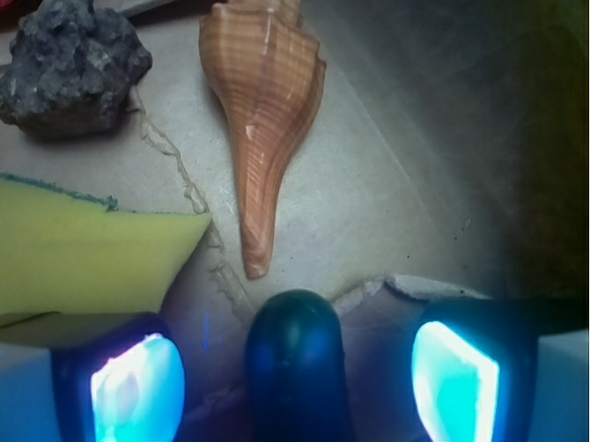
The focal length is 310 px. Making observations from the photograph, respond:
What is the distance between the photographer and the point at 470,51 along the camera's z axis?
8.4 cm

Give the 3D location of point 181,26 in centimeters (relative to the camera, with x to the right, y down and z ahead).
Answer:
(-3.1, -6.2, 9.0)

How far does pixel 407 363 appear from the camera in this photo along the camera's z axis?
0.295 ft

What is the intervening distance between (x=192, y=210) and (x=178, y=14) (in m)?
0.062

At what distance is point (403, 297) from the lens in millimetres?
91

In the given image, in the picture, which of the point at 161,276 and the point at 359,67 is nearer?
the point at 161,276

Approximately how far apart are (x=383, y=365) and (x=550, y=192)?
70 mm

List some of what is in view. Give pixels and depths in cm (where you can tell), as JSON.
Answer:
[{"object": "plastic pickle", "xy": [298, 359], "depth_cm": 5.9}, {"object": "seashell", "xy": [263, 111], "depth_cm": 7.3}, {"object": "yellow sponge", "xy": [82, 249]}]

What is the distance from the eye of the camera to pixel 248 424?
8.4 centimetres

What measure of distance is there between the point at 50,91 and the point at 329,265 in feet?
0.269

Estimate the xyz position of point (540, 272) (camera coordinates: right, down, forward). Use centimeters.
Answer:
(8.2, 1.5, 9.0)

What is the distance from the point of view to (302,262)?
9.0 centimetres

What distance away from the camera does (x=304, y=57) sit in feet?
0.233

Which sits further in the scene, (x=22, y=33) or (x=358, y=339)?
(x=358, y=339)

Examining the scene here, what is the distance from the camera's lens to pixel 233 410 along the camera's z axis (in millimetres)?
84

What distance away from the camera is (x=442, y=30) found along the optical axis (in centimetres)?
8.6

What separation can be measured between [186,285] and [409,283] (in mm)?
63
